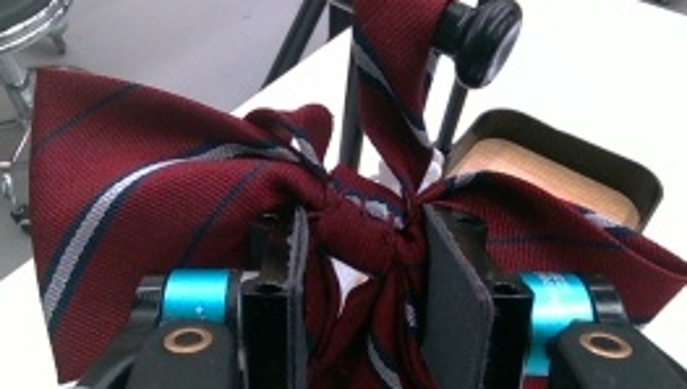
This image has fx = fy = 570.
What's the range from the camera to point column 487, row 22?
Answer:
Looking through the camera, point column 487, row 22 is about 8.8cm away.
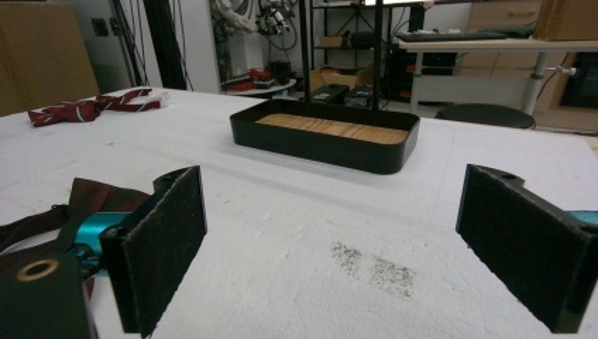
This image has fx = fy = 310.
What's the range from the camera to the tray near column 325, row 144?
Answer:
Looking through the camera, the tray near column 325, row 144 is about 29.2cm away.
